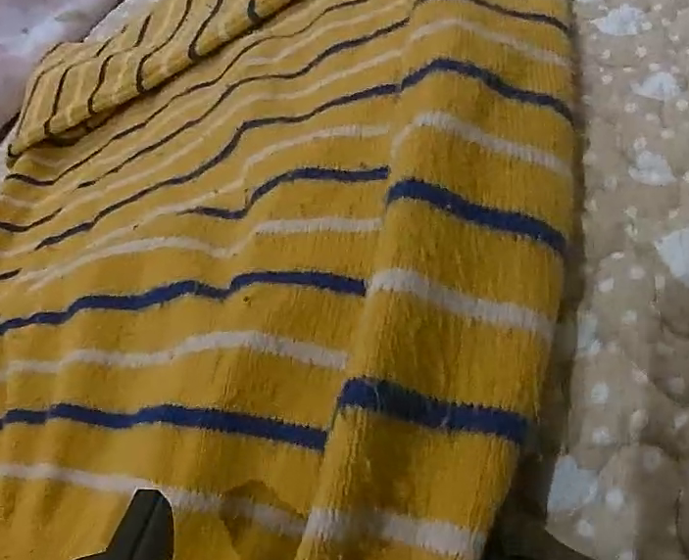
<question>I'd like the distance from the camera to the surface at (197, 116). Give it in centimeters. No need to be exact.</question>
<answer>28 centimeters</answer>
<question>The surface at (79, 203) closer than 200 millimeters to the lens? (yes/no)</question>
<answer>No</answer>
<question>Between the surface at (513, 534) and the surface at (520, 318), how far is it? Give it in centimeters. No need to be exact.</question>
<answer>4 centimeters</answer>
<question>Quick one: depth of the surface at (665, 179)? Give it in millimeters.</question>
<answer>129 millimeters</answer>
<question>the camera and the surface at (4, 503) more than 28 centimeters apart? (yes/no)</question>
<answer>No</answer>
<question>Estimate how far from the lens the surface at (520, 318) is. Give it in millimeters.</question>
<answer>118 millimeters</answer>
